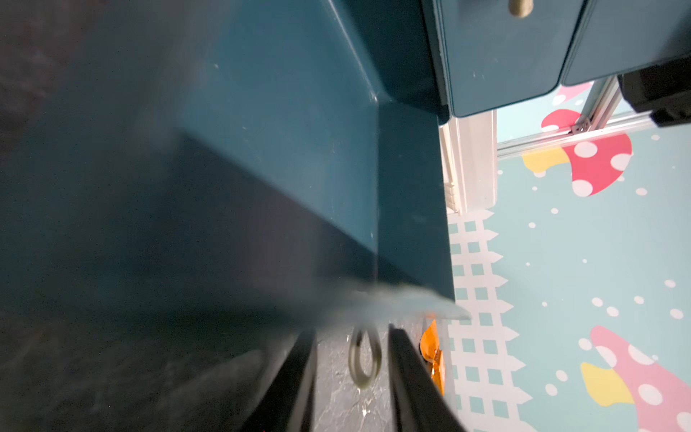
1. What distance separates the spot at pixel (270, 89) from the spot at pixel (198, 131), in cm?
3.8 cm
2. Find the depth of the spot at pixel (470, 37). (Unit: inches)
5.7 in
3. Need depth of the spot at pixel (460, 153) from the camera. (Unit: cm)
35.0 cm
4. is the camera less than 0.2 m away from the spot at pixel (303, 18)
yep
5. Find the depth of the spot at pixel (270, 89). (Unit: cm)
9.6 cm
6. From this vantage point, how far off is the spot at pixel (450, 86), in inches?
6.9 in
